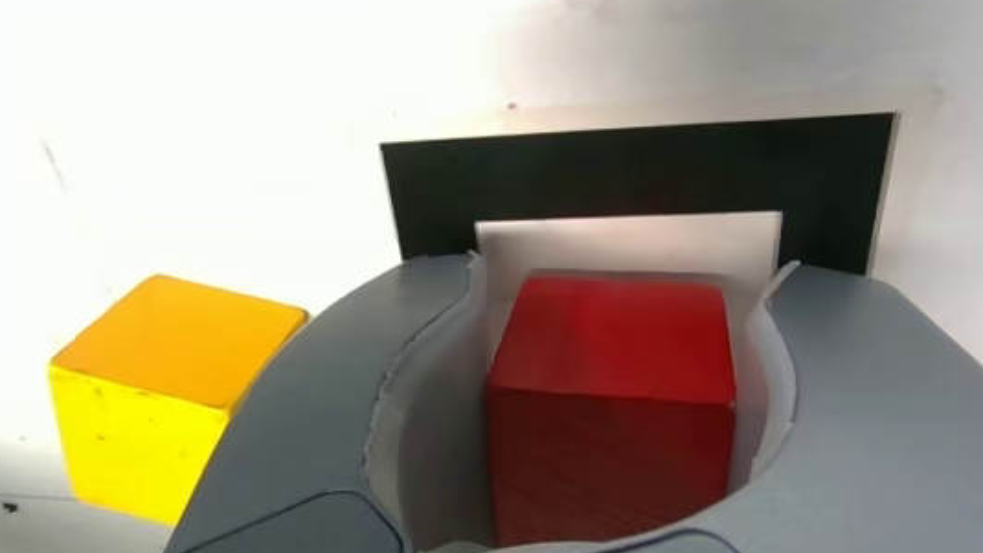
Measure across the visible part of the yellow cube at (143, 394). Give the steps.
Actual size ≈ 5.7 cm
Opposite edges: (78, 497), (213, 286)
Size in the image = √((213 - 78)² + (497 - 286)²) = 250 px
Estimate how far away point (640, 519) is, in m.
0.123
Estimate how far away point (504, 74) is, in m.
0.136
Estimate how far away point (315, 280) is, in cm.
16.8
